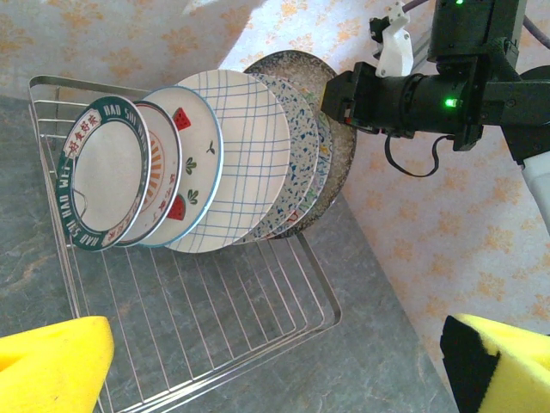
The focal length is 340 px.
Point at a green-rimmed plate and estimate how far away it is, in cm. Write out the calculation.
Location: (104, 168)
Opposite edges: (88, 250), (118, 96)
Apparent span = √((118 - 88)² + (250 - 96)²) = 157 px
Actual span ≈ 17.9 cm
Depth = focal length · actual span / apparent span = 340 · 17.9 / 157 = 38.8 cm
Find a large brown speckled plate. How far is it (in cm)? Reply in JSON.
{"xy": [302, 68], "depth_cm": 47.3}
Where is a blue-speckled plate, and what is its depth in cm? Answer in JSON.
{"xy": [302, 122], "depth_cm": 44.8}
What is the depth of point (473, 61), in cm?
29.4
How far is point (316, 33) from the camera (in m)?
0.607
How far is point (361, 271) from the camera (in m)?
0.719
